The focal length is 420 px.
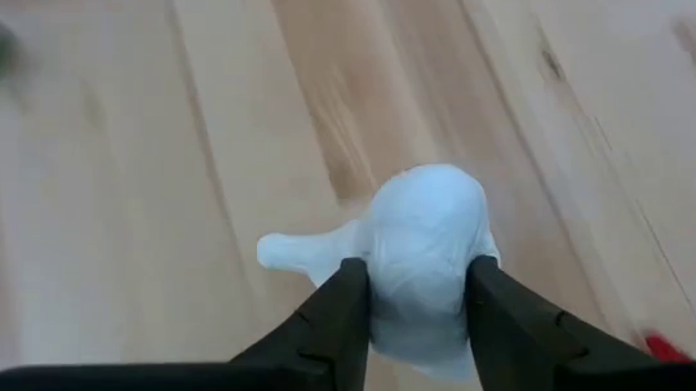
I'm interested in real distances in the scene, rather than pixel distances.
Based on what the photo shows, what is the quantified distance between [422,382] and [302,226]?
0.074 metres

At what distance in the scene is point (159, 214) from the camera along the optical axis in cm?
17.6

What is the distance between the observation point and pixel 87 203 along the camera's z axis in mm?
182

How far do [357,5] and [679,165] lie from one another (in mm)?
147

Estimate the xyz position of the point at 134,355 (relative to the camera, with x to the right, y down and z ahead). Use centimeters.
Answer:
(-8.2, 6.2, 16.4)

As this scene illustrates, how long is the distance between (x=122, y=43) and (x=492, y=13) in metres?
0.167

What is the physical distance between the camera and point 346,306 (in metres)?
0.076

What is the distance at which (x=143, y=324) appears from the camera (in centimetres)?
16.7

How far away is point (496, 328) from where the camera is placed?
0.263 feet

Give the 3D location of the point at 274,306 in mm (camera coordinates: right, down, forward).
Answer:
(-28, 43, 161)

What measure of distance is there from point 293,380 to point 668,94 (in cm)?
18.5

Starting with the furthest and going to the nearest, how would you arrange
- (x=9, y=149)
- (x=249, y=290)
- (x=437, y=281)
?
1. (x=9, y=149)
2. (x=249, y=290)
3. (x=437, y=281)

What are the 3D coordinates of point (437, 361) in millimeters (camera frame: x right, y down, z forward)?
(22, 40, 98)

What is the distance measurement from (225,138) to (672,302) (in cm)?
18.4

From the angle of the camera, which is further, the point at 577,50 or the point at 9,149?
the point at 9,149

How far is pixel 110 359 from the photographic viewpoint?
165mm

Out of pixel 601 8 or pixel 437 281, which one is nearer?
pixel 437 281

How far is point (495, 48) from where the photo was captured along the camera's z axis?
0.566 ft

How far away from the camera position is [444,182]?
10.1cm

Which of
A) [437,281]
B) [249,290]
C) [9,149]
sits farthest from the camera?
[9,149]

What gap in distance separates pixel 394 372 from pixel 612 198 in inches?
4.15

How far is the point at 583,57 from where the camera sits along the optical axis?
16.6cm

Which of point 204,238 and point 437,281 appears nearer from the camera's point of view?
point 437,281
